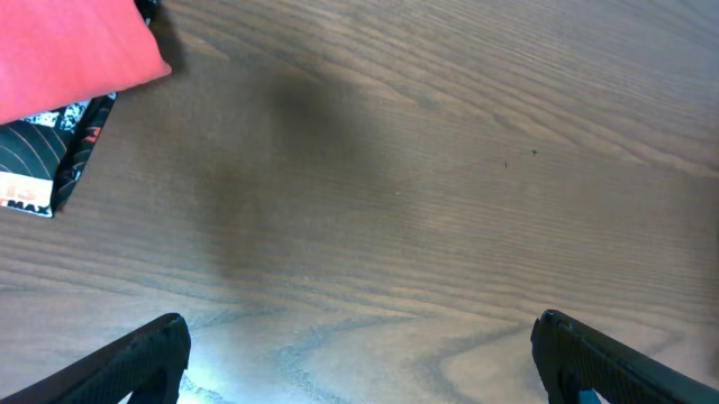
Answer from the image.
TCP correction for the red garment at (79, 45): 0.152 m to the left; 0.063 m up
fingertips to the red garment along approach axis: 0.140 m
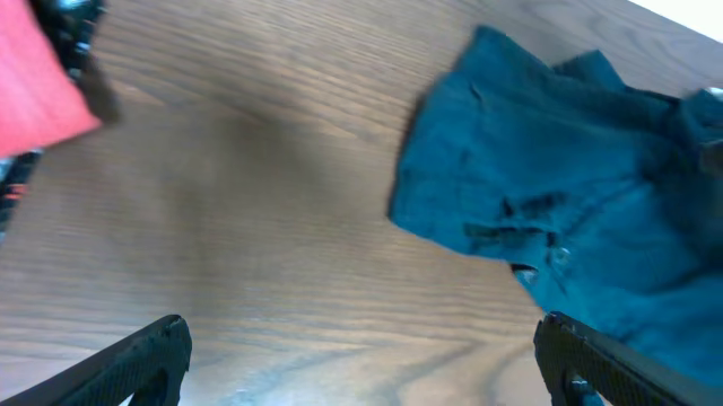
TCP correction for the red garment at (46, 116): 0.176 m to the left; 0.027 m up
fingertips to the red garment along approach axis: 0.132 m
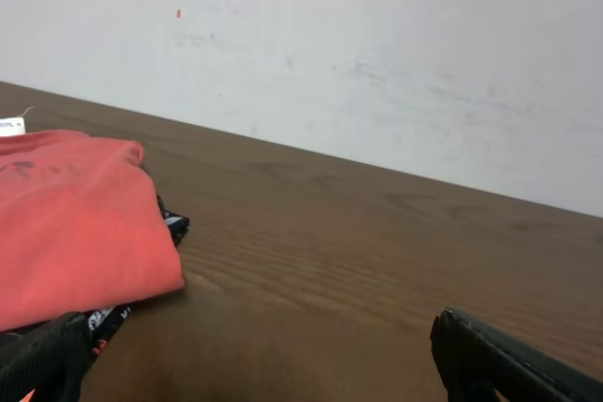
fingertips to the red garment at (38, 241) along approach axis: 0.125 m
